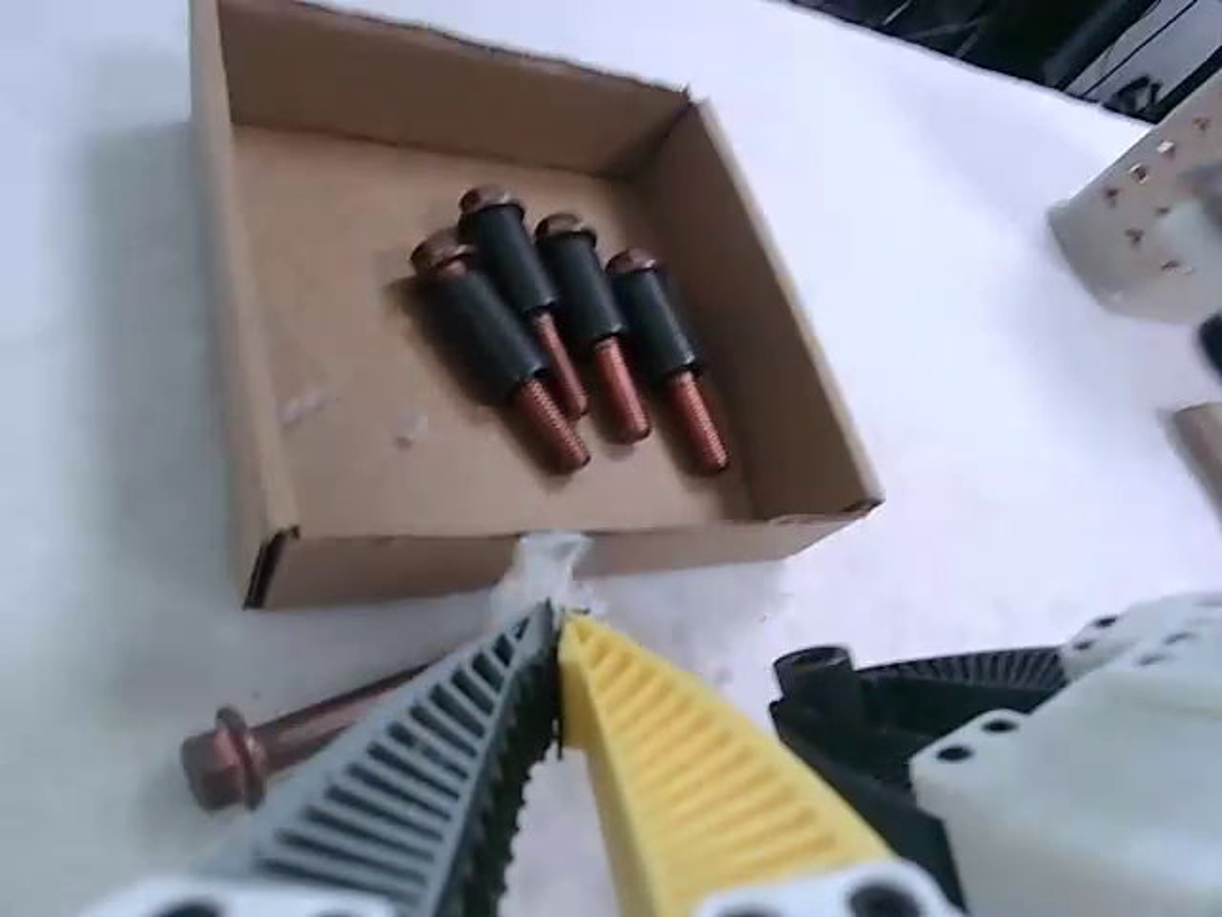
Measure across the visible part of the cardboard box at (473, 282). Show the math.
Actual span ≈ 15.0 cm
Edge pixels: (218, 306), (773, 255)
Span in pixels = √((773 − 218)² + (306 − 255)²) = 557 px
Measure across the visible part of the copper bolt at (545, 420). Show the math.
Actual span ≈ 2.7 cm
Edge pixels: (520, 386), (578, 467)
Span in pixels = √((578 − 520)² + (467 − 386)²) = 100 px
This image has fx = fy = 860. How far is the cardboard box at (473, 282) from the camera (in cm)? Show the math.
Depth = focal length × actual span / span in pixels = 860 × 15.0 / 557 = 23.2 cm
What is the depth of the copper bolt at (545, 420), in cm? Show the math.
Depth = focal length × actual span / span in pixels = 860 × 2.7 / 100 = 23.2 cm
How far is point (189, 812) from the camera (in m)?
0.163
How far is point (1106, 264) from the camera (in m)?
0.413
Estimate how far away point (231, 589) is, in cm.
18.6
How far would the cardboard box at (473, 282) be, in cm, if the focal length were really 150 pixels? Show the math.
Depth = focal length × actual span / span in pixels = 150 × 15.0 / 557 = 4.0 cm
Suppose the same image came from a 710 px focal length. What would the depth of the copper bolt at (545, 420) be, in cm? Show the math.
Depth = focal length × actual span / span in pixels = 710 × 2.7 / 100 = 19.2 cm
